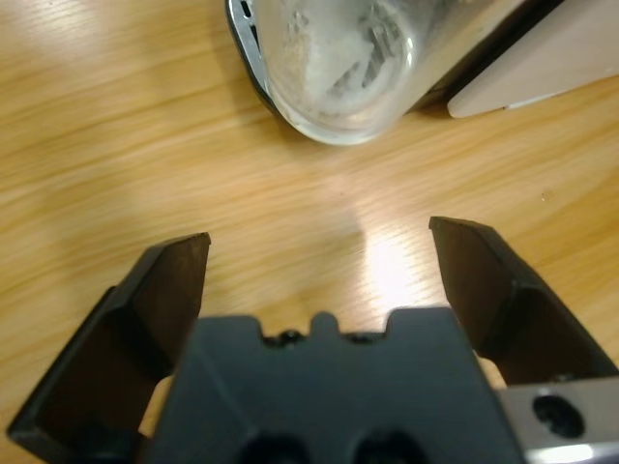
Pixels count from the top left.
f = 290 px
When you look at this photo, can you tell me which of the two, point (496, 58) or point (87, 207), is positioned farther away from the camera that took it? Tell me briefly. Point (87, 207).
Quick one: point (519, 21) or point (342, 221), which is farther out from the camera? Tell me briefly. Looks like point (342, 221).
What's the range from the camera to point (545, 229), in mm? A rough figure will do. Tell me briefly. Looks like 173 millimeters.
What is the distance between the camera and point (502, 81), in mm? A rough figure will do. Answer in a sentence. I'd estimate 122 millimeters.
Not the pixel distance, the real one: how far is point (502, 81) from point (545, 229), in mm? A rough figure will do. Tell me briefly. Roughly 98 millimeters in a straight line.
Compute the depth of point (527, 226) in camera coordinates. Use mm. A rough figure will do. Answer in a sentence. It's 171 millimeters away.
